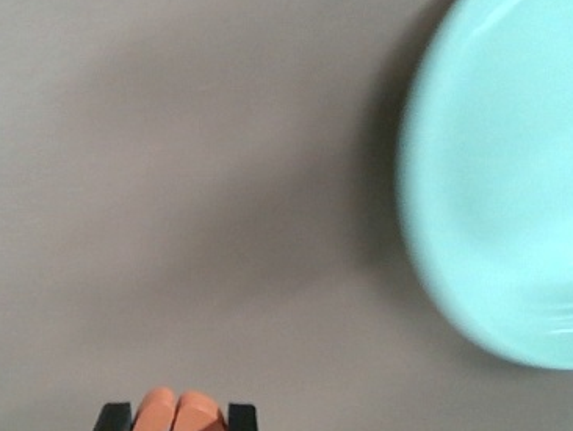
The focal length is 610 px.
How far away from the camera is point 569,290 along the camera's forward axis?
0.964 ft

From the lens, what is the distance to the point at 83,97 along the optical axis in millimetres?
220

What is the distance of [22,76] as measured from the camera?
212mm

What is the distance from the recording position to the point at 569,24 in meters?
0.263

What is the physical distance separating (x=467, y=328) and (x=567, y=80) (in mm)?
113

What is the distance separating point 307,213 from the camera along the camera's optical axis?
10.06 inches

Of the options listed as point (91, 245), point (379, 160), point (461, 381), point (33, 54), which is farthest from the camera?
point (461, 381)

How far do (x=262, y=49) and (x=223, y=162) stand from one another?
46mm

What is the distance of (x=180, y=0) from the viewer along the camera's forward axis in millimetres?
221

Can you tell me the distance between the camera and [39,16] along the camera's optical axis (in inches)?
8.22

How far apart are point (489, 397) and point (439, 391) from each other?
0.092ft

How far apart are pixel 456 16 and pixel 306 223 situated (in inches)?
3.85

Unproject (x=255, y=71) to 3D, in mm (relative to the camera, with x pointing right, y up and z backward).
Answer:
(-12, 56, -235)

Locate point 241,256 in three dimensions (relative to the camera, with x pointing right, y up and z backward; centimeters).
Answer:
(-1.9, -1.7, -25.2)

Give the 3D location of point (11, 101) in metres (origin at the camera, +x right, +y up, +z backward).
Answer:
(-0.101, 0.042, -0.213)

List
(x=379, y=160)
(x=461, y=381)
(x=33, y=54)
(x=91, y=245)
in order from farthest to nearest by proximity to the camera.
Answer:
1. (x=461, y=381)
2. (x=379, y=160)
3. (x=91, y=245)
4. (x=33, y=54)

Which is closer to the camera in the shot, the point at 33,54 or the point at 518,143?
the point at 33,54

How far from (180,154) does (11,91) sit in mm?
67

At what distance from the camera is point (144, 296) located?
24.5 cm

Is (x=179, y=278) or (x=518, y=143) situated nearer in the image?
(x=179, y=278)

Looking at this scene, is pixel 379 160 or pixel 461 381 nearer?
pixel 379 160

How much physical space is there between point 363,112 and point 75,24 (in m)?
0.117

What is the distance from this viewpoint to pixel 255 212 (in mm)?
249
